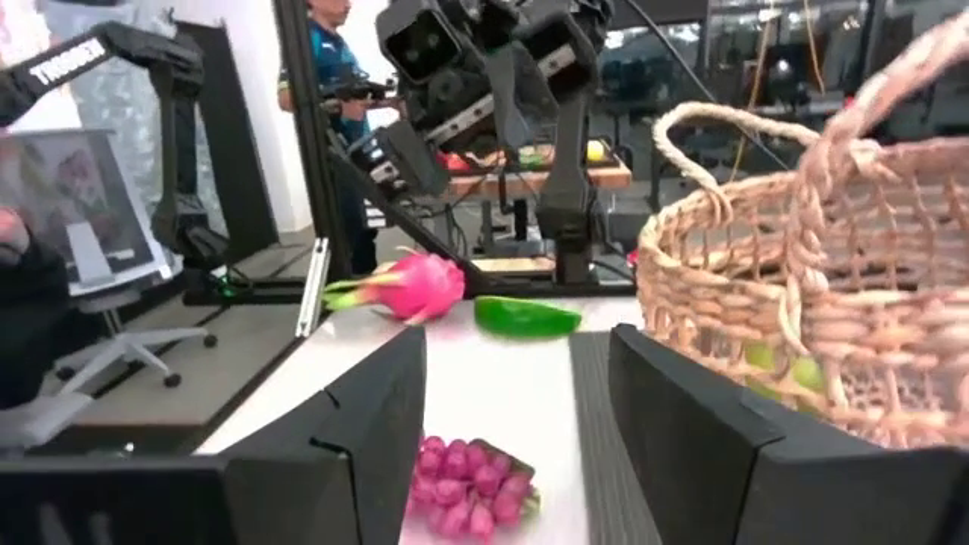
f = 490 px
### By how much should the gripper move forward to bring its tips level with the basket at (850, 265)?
307 mm or so.

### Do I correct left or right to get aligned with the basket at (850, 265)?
Right, as far as I can tell.

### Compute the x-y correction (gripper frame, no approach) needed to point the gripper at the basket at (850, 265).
The gripper should go 312 mm right and 91 mm down.

